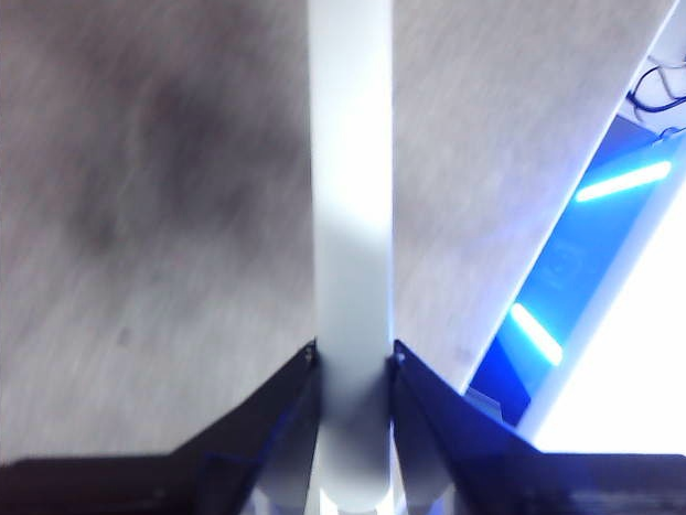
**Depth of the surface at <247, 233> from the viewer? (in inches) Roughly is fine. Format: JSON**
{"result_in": 9}

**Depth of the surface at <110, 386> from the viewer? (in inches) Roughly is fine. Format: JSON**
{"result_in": 9}

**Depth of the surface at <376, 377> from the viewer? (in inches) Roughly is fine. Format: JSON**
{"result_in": 4}

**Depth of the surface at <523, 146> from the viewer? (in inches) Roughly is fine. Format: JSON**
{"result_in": 9}

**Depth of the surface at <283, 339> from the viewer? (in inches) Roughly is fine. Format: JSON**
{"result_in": 9}

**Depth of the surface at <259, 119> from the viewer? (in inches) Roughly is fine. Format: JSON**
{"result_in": 9}

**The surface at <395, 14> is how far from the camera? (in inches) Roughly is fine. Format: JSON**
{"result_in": 9}

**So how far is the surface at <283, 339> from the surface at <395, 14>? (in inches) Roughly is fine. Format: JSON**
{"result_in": 6}

